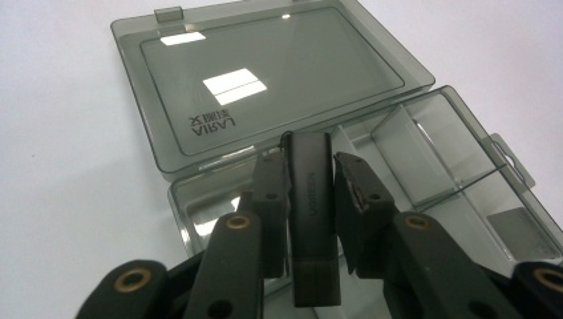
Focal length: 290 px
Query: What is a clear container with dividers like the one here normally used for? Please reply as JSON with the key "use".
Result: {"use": "storing and sorting small items"}
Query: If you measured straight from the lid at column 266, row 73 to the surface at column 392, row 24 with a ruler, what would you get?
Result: In the real scene, the lid at column 266, row 73 and the surface at column 392, row 24 are separated by 5.8 inches, point to point.
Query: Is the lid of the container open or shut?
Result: The lid is open.
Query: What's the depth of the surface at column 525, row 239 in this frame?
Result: The distance between the lens and the surface at column 525, row 239 is 7.3 inches.
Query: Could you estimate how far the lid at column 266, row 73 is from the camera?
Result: Measured from the camera, the lid at column 266, row 73 is 8.8 inches away.
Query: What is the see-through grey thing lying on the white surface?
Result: A plastic compartment box
